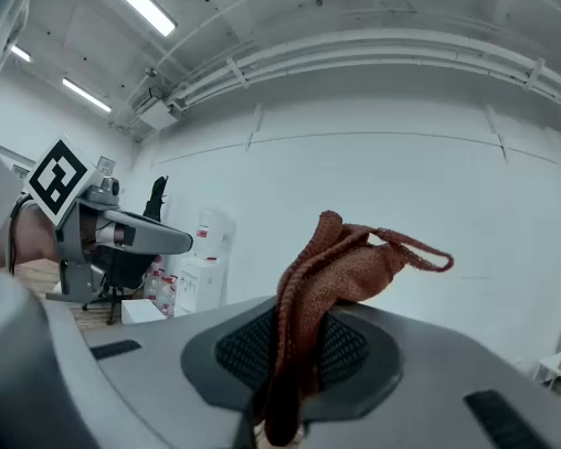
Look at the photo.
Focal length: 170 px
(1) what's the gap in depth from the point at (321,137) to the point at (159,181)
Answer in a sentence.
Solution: Along the optical axis, the point at (159,181) is offset behind the point at (321,137) by 1.9 ft.
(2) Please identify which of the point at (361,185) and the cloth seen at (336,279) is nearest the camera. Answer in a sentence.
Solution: Between the cloth seen at (336,279) and the point at (361,185), the nearer to the camera turns out to be the cloth seen at (336,279).
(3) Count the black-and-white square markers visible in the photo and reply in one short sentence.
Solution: There is one black-and-white square marker.
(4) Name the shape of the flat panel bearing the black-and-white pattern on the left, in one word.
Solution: Square
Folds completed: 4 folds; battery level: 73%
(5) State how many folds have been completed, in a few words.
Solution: 4 folds
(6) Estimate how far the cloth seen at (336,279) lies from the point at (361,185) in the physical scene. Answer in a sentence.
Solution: Going straight from the point at (361,185) to the cloth seen at (336,279) covers 4.1 ft.
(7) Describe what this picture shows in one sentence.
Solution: A gripper holds a reddish-brown cloth in a white-walled room with pipes and lights overhead, while another device with a black-and-white marker is seen on the left.
